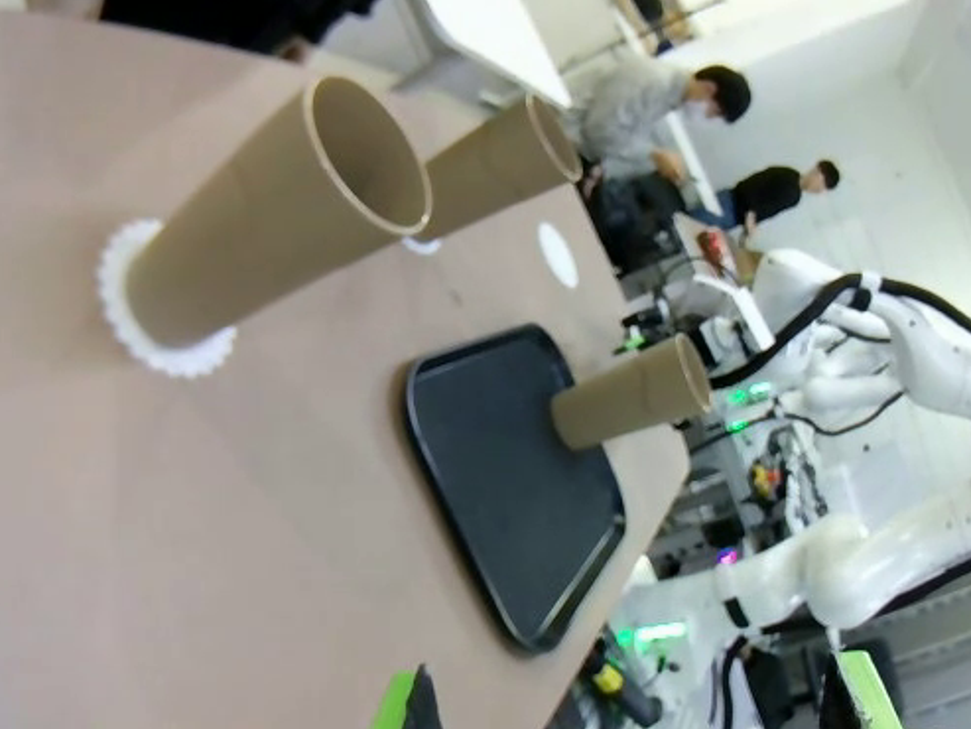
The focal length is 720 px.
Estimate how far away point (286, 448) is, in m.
0.412
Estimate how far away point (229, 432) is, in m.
0.374
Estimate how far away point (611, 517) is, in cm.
81.4
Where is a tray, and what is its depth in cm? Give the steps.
Position in the image: (509, 491)
Edges: (465, 348), (577, 608)
Span in pixels = sqrt((577 - 465)^2 + (608 - 348)^2) = 283 px
Actual span: about 26.1 cm
Depth = focal length * actual span / span in pixels = 720 * 26.1 / 283 = 66.4 cm
